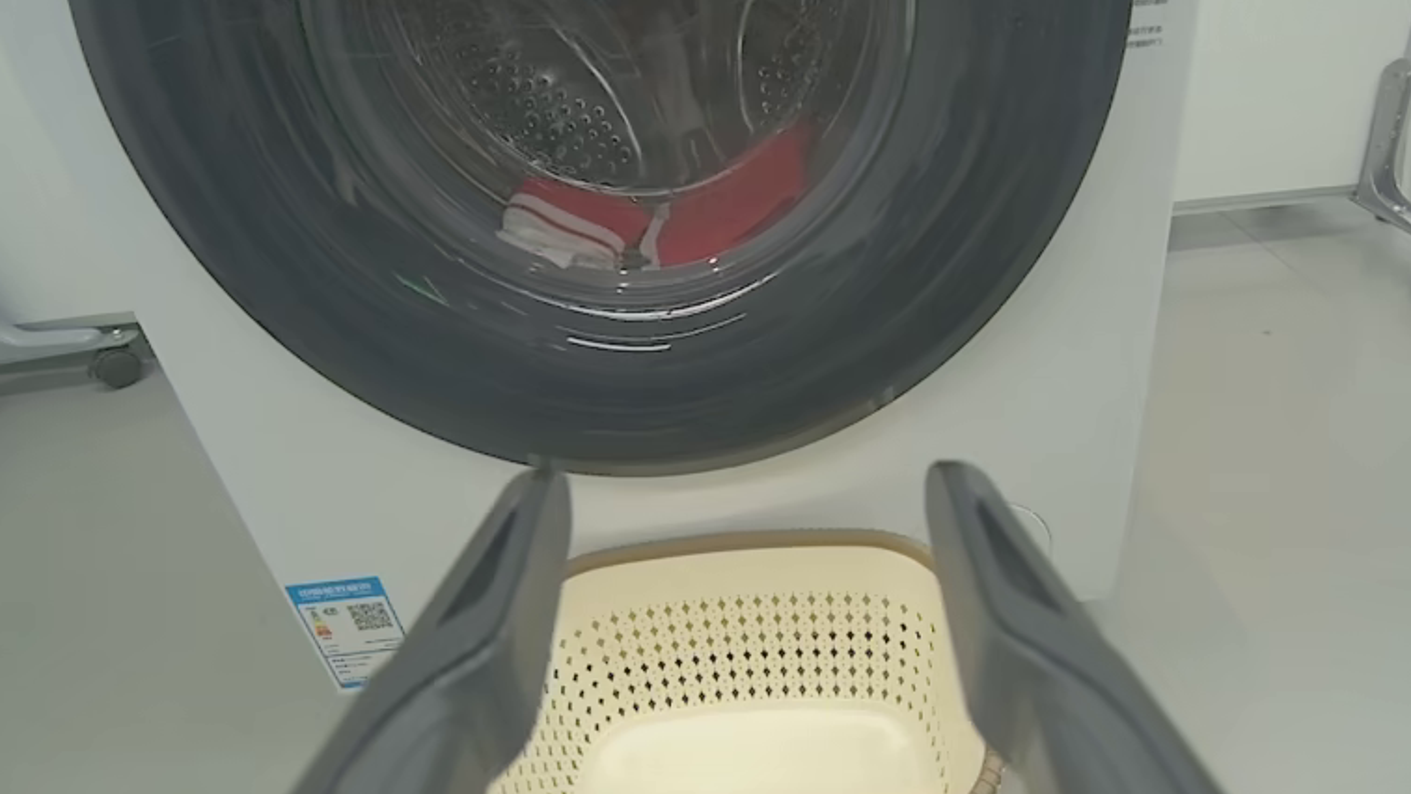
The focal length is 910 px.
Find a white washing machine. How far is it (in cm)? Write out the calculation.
Position in the image: (595, 15)
Edge pixels: (62, 149), (1175, 149)
Apparent span = 1175 - 62 = 1113 px
Actual span ≈ 58.7 cm
Distance from the camera = focal length * actual span / apparent span = 910 * 58.7 / 1113 = 48.0 cm
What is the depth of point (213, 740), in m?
0.70
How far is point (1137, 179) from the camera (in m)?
0.50
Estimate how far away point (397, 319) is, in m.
0.50
